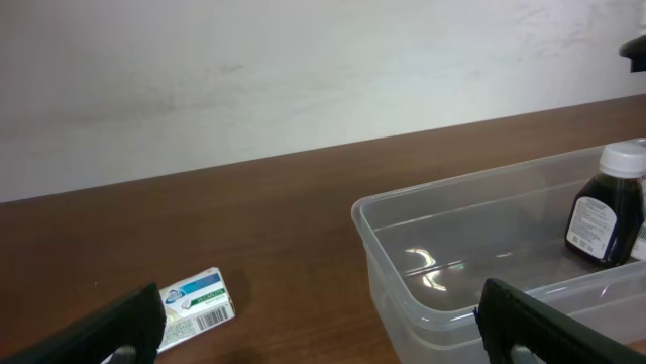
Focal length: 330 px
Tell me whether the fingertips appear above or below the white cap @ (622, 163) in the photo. Below
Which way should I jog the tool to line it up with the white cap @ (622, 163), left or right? right
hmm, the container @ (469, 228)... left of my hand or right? right
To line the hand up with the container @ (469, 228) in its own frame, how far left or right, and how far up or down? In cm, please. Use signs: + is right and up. [14.1, -10.6]
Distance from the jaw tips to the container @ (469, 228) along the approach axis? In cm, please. 19.5
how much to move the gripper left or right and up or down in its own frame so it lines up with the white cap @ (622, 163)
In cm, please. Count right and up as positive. [24.8, -3.2]
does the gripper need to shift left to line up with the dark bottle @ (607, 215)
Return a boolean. False
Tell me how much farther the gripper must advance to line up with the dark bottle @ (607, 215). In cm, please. 17.5
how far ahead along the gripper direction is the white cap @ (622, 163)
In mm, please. 180
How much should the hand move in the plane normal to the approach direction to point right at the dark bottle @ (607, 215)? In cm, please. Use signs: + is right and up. [25.0, -8.0]
